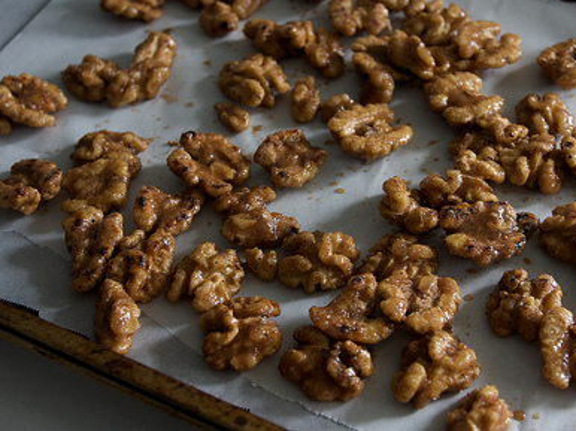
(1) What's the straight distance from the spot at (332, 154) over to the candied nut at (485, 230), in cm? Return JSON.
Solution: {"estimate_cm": 7.0}
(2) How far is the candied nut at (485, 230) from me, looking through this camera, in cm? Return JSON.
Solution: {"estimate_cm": 39.5}
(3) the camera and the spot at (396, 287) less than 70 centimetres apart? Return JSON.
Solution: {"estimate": true}
